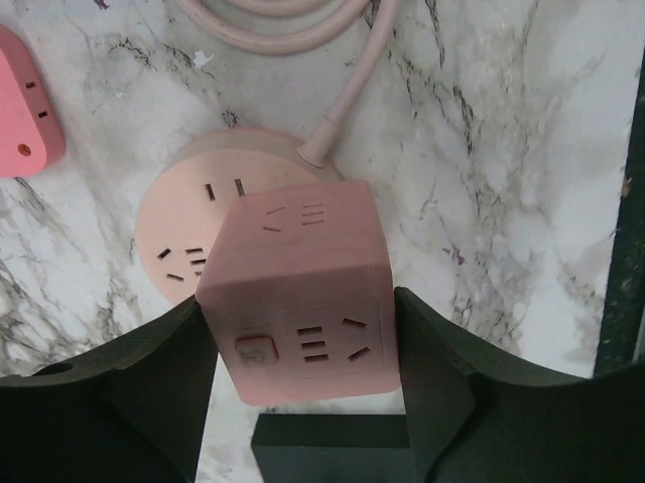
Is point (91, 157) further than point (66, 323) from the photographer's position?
No

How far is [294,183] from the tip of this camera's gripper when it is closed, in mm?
47

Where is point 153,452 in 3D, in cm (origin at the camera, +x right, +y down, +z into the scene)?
(-3.9, 4.7, 8.9)

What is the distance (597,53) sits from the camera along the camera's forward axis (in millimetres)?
154

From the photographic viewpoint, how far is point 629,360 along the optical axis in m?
0.234

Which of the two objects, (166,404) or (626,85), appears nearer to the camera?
(166,404)

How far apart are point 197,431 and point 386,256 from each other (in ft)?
0.255

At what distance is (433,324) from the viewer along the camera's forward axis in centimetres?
10.4

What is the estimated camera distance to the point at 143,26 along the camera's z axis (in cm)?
16.5

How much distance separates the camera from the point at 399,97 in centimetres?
17.0

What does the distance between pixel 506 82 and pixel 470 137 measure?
0.026 metres

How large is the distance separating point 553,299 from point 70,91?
267 millimetres

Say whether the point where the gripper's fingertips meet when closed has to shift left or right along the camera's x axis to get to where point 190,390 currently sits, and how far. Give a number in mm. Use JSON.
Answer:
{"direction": "left", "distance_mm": 32}

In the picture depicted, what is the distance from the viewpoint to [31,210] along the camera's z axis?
219 millimetres

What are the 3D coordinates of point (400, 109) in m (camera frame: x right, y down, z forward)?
(0.033, -0.060, 0.172)

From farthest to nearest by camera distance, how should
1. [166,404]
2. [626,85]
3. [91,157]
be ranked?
1. [91,157]
2. [626,85]
3. [166,404]

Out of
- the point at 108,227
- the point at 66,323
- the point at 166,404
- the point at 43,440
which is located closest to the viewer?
the point at 43,440

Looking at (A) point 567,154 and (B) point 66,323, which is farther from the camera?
(B) point 66,323

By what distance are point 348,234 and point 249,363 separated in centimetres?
5.3

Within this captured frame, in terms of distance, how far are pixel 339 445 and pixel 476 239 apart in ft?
0.541

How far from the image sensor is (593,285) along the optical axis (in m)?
0.208

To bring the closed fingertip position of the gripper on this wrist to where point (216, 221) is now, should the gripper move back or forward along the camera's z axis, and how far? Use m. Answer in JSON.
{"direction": "forward", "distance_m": 0.021}

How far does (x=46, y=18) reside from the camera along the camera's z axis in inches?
6.60

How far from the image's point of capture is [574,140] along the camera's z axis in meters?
0.172

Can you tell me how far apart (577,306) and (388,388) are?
0.470ft

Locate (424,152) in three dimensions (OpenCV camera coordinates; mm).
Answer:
(45, -43, 181)

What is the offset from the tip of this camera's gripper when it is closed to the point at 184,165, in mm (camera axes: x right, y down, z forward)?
(-50, -51, 9)
